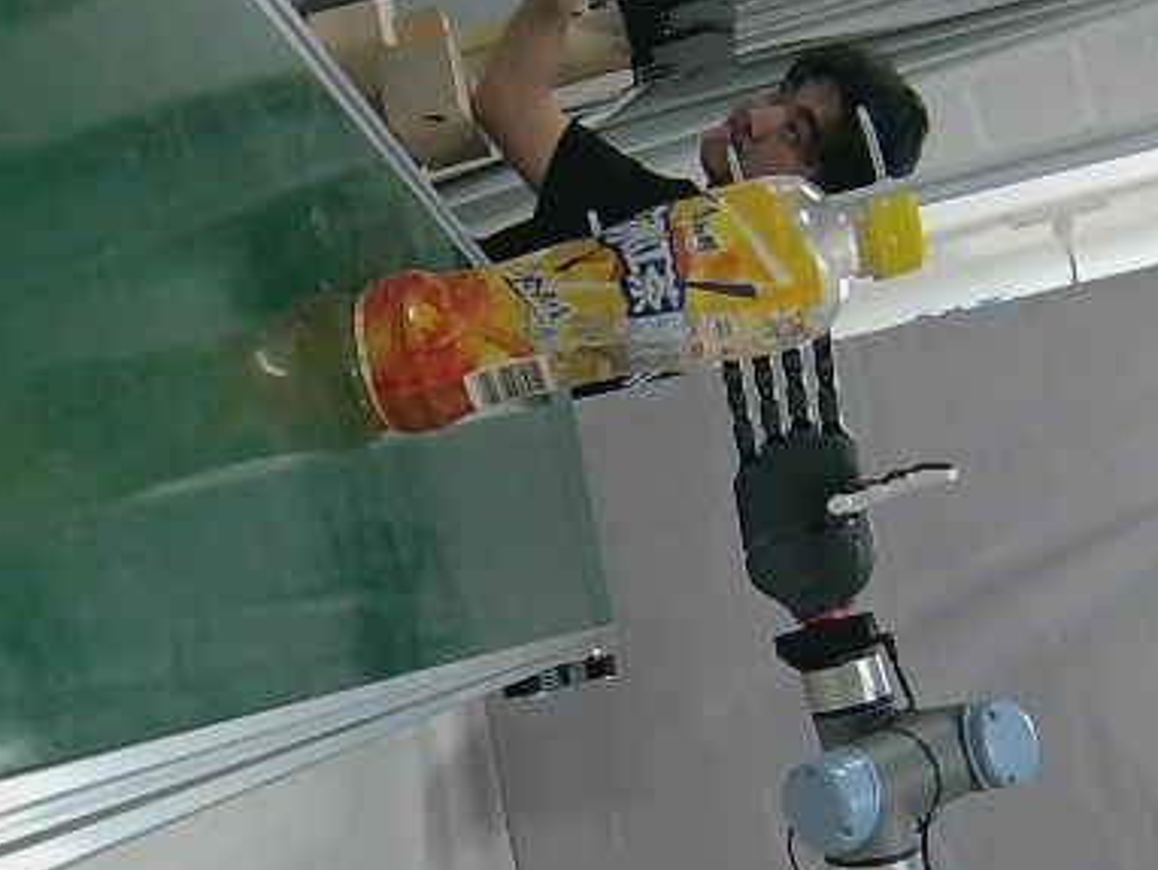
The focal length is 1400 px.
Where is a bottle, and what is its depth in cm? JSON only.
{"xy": [735, 271], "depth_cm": 55.6}
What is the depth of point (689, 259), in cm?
55.7
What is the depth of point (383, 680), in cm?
49.4
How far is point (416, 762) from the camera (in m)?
1.314
